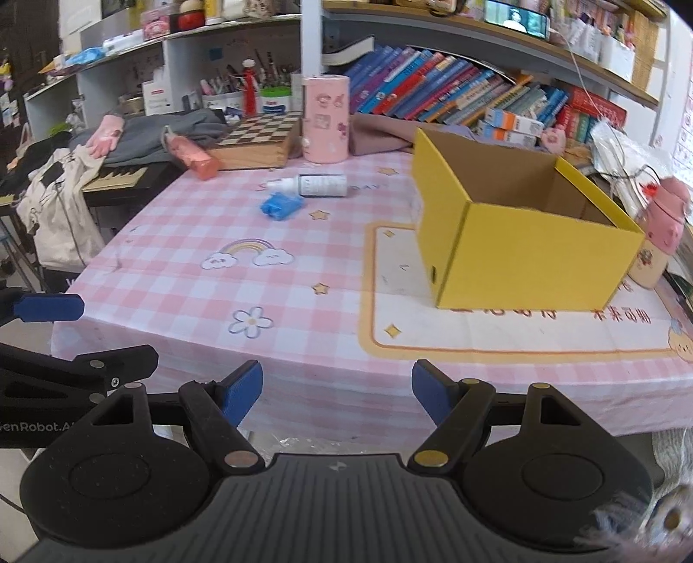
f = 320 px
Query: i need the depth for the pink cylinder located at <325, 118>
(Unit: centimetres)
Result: approximately 50.4 cm
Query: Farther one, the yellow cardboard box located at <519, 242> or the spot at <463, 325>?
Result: the spot at <463, 325>
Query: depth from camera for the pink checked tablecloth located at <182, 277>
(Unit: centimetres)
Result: approximately 32.9 cm
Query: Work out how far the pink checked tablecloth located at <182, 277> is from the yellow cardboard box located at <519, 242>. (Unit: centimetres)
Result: approximately 33.9 cm
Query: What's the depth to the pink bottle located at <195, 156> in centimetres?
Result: approximately 49.0 cm
